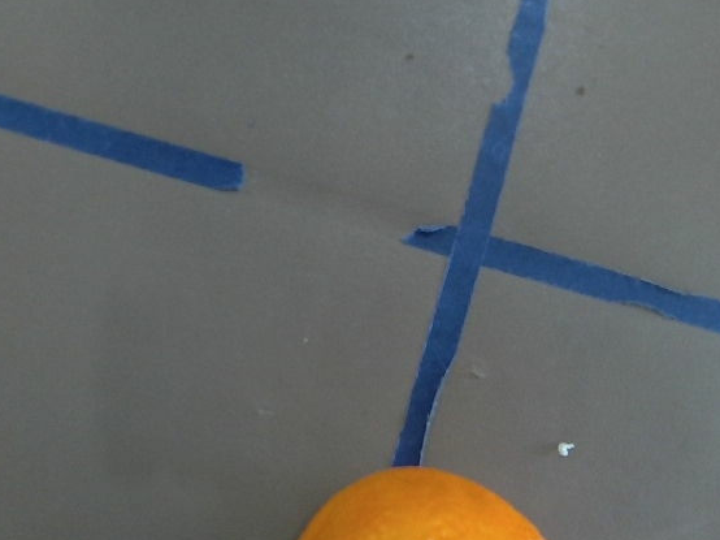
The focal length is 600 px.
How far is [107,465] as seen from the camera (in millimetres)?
180

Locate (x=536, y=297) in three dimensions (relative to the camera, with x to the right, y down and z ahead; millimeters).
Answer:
(54, 8, 184)

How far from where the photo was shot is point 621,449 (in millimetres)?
183

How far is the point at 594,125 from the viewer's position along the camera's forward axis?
186mm

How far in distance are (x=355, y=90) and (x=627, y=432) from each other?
0.442 feet

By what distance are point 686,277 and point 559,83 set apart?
73mm

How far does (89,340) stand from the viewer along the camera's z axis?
0.181m

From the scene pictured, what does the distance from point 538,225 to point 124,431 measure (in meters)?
0.139

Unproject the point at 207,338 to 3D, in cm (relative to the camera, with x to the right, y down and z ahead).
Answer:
(-4.5, 2.0, 18.1)

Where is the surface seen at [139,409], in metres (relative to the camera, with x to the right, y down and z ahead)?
(-0.065, 0.041, 0.180)

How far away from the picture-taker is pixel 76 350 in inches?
7.11

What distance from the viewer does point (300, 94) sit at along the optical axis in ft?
0.605

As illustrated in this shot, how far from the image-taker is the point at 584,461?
0.600 feet

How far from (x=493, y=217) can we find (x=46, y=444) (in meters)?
0.149

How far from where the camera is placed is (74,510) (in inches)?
7.06

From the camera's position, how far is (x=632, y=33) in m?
0.187

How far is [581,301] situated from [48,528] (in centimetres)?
17.2

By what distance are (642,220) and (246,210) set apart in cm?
12.3
